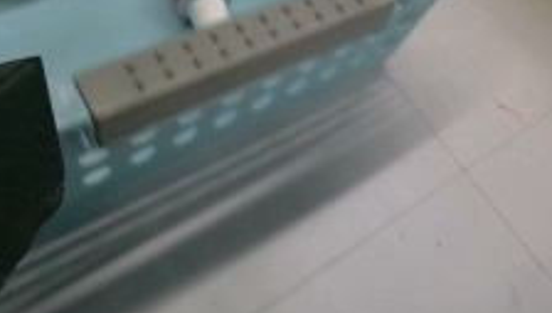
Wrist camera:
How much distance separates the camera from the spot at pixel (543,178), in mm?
approximately 224 millimeters

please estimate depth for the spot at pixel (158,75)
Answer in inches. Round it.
approximately 4 inches

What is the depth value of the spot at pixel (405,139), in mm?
approximately 218 millimeters

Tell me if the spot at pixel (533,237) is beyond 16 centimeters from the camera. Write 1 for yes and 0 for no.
1

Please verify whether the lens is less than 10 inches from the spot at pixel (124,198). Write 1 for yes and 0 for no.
1

